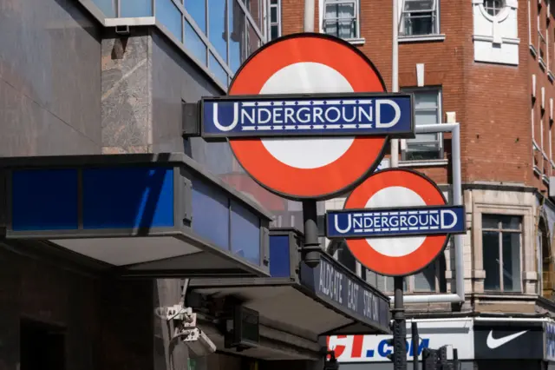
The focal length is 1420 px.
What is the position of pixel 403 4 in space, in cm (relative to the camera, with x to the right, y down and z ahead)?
(349, -497, 3919)

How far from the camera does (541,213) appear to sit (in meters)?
40.9

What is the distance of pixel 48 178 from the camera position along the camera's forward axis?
873 cm

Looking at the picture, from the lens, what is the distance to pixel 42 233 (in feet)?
28.2

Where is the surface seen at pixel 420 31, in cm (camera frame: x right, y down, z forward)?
(398, -427, 3953)

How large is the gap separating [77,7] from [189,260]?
2250mm

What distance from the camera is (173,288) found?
1324 centimetres

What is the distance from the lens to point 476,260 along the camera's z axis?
38.6 metres

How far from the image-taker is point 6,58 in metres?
9.50

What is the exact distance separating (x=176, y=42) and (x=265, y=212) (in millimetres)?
2840

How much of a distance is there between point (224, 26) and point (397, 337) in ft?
13.3

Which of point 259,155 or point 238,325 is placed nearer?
point 259,155

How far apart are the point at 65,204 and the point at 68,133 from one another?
224 centimetres

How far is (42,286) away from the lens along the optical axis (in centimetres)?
1037

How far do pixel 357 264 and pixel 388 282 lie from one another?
156 centimetres

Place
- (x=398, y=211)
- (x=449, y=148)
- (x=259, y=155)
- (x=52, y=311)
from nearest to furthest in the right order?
(x=259, y=155)
(x=52, y=311)
(x=398, y=211)
(x=449, y=148)

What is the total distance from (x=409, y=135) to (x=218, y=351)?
30.8 feet

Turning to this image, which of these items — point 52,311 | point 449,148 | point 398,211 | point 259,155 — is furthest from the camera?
point 449,148

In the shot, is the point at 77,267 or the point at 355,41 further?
the point at 355,41

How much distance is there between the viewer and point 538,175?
40594mm

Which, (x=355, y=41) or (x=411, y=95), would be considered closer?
(x=411, y=95)

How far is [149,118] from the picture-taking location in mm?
12148

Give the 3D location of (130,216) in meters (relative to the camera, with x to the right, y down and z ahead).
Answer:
(-0.90, 0.19, 8.69)
